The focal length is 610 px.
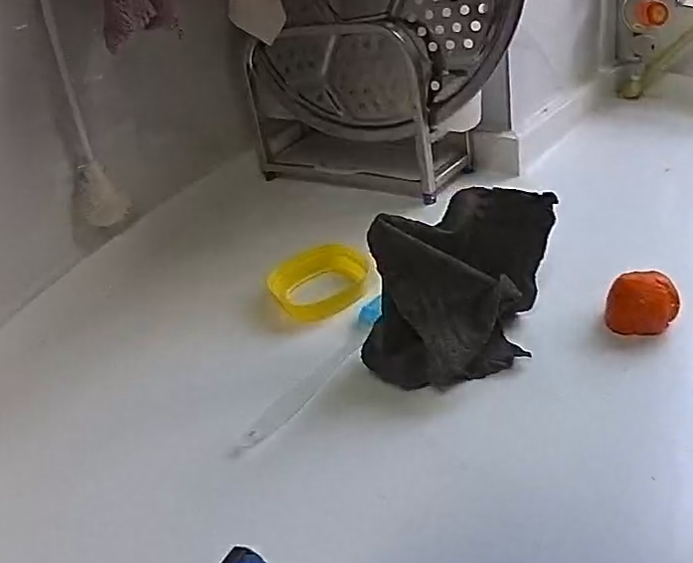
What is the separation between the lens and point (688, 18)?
0.638 m

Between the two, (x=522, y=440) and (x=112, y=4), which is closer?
(x=522, y=440)

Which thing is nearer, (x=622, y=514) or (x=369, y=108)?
(x=622, y=514)

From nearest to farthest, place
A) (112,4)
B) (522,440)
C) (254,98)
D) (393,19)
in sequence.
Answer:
(522,440) → (112,4) → (393,19) → (254,98)

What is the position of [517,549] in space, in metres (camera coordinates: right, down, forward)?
(0.076, 0.123, 0.253)

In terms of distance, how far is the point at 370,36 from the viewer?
0.513 meters

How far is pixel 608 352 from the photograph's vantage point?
0.346 meters

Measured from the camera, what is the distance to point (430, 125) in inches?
20.40

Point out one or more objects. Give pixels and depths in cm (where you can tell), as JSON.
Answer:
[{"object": "steamer rack", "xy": [378, 26], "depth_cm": 48.2}, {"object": "white counter", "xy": [477, 513], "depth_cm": 27.4}, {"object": "yellow ring", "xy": [318, 282]}, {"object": "dark cloth", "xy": [457, 304], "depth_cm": 34.0}]

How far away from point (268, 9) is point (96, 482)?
1.333 ft

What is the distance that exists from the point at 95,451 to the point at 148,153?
0.982ft

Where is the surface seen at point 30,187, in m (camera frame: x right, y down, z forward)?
(-0.282, -0.090, 0.480)

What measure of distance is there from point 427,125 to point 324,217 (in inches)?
5.02

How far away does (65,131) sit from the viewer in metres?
0.492

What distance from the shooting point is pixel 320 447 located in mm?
335

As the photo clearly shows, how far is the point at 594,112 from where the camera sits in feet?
2.266

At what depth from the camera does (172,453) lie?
1.174ft
